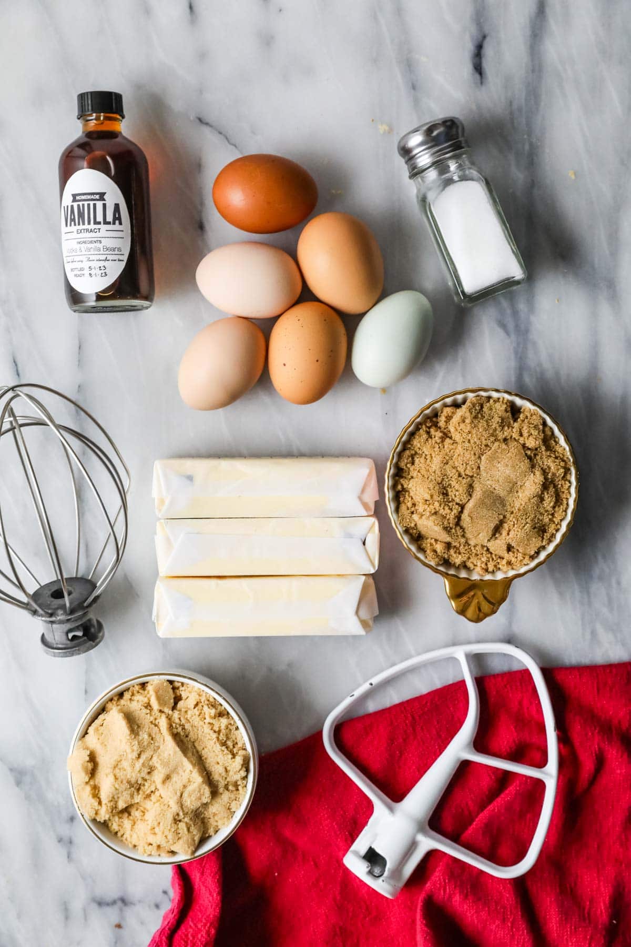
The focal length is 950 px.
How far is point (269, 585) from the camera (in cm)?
52.4
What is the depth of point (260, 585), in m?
0.52
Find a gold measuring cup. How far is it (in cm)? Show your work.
Pixel: (457, 577)
Endpoints: (470, 388), (481, 620)
Apparent size = √((481 − 470)² + (620 − 388)²) = 232 px
Real size ≈ 12.4 cm
Depth = focal length × real size / apparent size = 950 × 12.4 / 232 = 50.8 cm
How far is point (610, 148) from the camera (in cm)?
53.2
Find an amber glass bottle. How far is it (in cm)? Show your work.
Pixel: (105, 213)
Endpoints: (98, 92), (111, 312)
Apparent size = √((111 − 98)² + (312 − 92)²) = 220 px
Real size ≈ 11.4 cm
Depth = focal length × real size / apparent size = 950 × 11.4 / 220 = 49.2 cm
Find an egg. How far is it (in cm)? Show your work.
Pixel: (264, 193)
Endpoints: (213, 191), (317, 195)
Apparent size = √((317 − 213)² + (195 − 191)²) = 104 px
Real size ≈ 5.4 cm
Depth = focal length × real size / apparent size = 950 × 5.4 / 104 = 49.3 cm
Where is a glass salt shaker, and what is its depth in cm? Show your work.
Pixel: (461, 212)
Endpoints: (425, 125), (495, 293)
Apparent size = √((495 − 425)² + (293 − 125)²) = 182 px
Real size ≈ 9.7 cm
Depth = focal length × real size / apparent size = 950 × 9.7 / 182 = 50.6 cm
